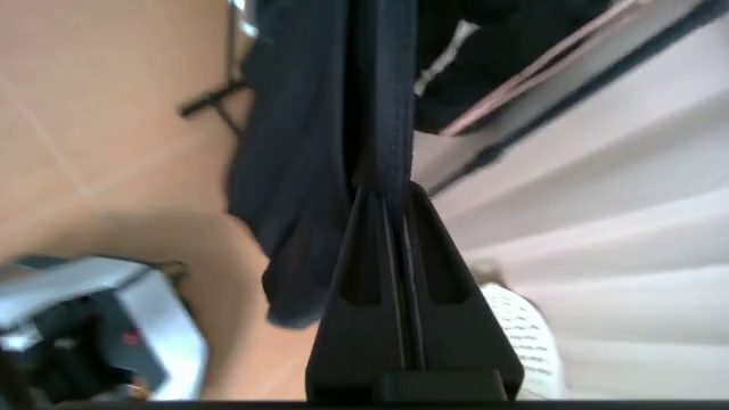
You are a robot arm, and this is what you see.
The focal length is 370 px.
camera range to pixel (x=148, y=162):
124.9 centimetres
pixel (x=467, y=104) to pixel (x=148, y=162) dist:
106.6 centimetres
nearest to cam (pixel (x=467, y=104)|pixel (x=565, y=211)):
pixel (x=467, y=104)
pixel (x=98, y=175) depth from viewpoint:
118.6 centimetres
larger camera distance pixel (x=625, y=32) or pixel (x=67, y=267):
pixel (x=67, y=267)
